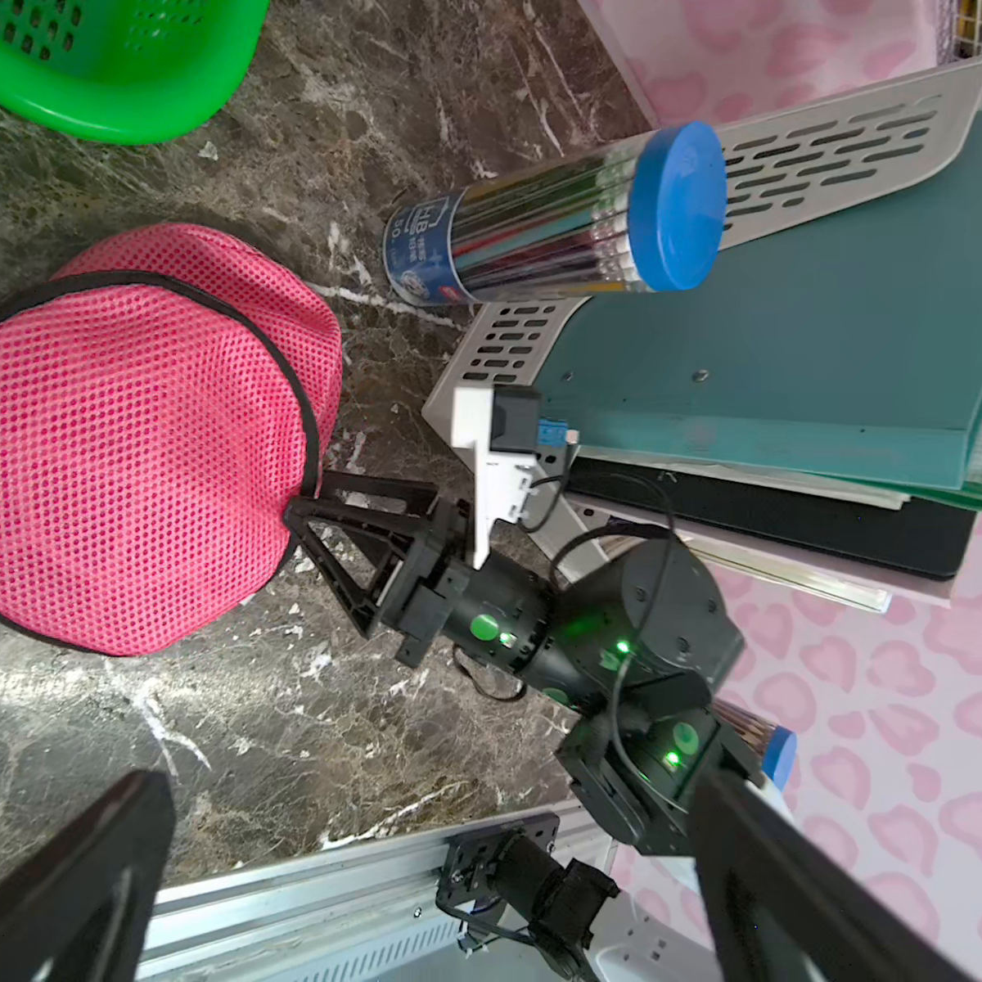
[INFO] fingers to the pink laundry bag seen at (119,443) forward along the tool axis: 0.169 m
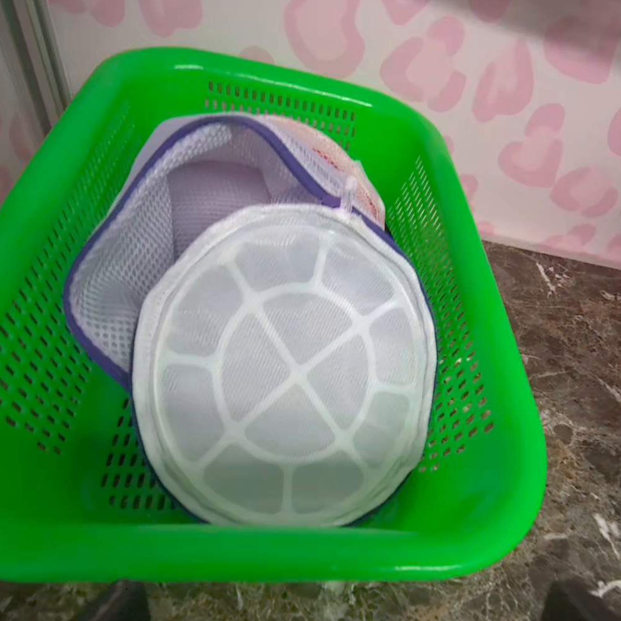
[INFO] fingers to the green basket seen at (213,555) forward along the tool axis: 0.040 m
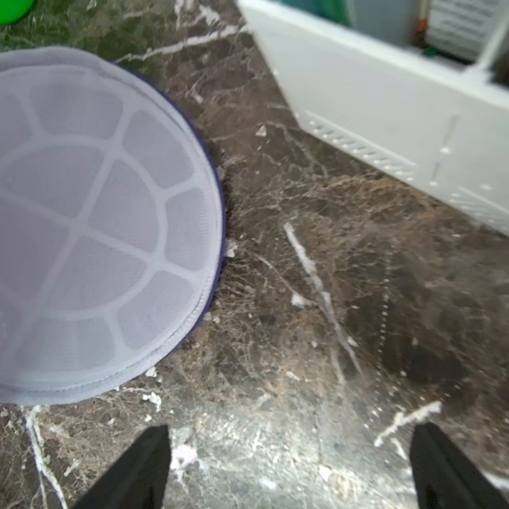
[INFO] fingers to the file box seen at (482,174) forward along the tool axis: 0.062 m
